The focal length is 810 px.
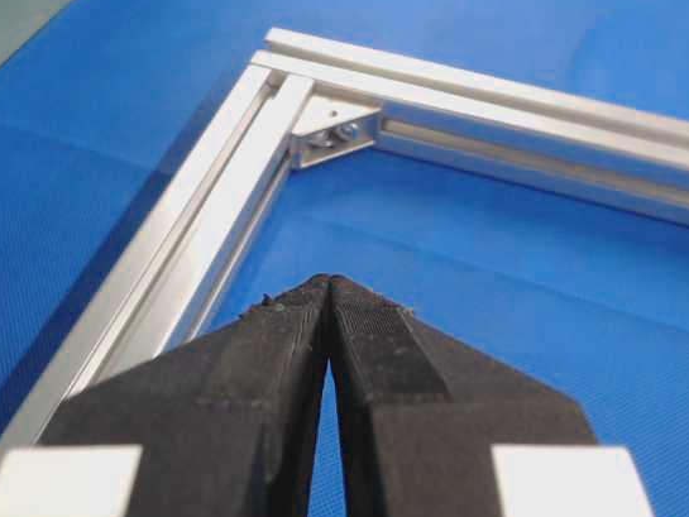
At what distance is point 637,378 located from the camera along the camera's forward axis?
26.5 cm

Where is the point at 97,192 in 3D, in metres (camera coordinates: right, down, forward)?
(-0.093, -0.025, 0.302)

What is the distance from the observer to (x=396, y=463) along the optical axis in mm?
70

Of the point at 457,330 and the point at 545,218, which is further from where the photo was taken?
the point at 545,218

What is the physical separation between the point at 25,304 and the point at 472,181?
0.173m

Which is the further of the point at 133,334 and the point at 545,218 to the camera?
the point at 545,218

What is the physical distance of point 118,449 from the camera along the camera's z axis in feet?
0.232

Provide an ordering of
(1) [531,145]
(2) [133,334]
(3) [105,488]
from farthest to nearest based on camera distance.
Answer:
(1) [531,145] → (2) [133,334] → (3) [105,488]

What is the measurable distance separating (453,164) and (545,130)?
0.128 feet

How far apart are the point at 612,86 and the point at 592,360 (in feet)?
0.512

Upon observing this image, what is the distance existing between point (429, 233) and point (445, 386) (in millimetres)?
219

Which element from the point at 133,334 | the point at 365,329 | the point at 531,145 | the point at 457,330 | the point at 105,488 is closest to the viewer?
the point at 105,488

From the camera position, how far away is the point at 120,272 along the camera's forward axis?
24.7cm

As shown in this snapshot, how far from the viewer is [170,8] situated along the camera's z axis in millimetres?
388

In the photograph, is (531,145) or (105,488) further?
(531,145)

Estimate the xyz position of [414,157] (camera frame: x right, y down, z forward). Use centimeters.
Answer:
(2.8, -4.1, 32.5)

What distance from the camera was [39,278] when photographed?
0.273 metres

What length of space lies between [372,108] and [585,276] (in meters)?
0.102

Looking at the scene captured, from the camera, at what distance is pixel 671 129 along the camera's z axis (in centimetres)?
30.2

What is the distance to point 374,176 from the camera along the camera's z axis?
0.319 metres

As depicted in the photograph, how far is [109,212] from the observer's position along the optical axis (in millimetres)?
296

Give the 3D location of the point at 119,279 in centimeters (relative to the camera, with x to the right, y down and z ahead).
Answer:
(-6.9, 0.7, 24.5)

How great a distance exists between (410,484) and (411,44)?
1.100 feet
